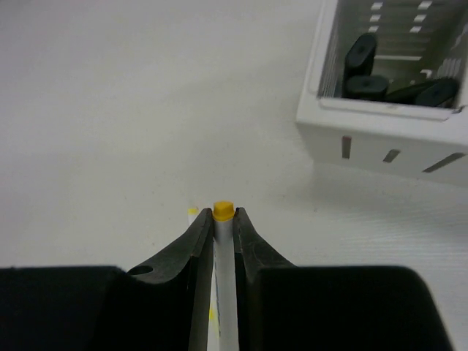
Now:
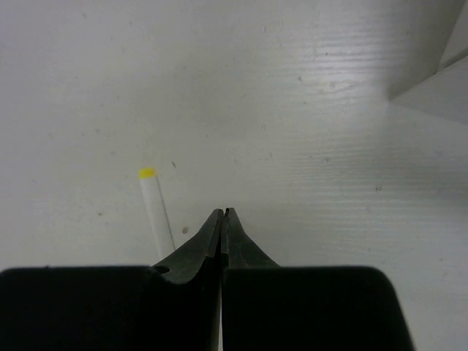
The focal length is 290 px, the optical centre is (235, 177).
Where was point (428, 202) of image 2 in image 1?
[346, 214]
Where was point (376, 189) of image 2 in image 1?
[315, 209]
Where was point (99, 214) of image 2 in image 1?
[153, 242]
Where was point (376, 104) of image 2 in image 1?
[308, 160]
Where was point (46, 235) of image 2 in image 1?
[118, 260]
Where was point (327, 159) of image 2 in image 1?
[285, 194]
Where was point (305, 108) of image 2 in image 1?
[270, 166]
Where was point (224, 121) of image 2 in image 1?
[225, 178]
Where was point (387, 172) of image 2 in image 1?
[320, 198]
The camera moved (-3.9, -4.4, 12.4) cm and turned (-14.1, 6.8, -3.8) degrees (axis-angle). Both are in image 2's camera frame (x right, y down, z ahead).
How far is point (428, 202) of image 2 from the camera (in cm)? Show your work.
Match in image 1: (346, 214)
Lens distortion: small
Corrected for the turn = (346, 214) rotated by (14.1, -6.8, 3.8) degrees = (307, 148)
Shift in x = 307 - 428 = -121 px
Pixels from centre = 307 - 235 = 72 px
Depth = (focal length · move right - pixels from centre · move ahead) / shift = (290 · (-3.9) - 72 · 12.4) / (-121) = (-1131 - 892.8) / (-121) = -2023.8 / (-121) = 16.7 cm
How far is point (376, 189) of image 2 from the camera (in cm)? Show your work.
Match in image 1: (315, 209)
Lens distortion: small
Corrected for the turn = (315, 209) rotated by (14.1, -6.8, 3.8) degrees = (279, 141)
Shift in x = 279 - 376 = -97 px
Pixels from centre = 279 - 235 = 44 px
Depth = (focal length · move right - pixels from centre · move ahead) / shift = (290 · (-3.9) - 44 · 12.4) / (-97) = (-1131 - 545.6) / (-97) = -1676.6 / (-97) = 17.3 cm
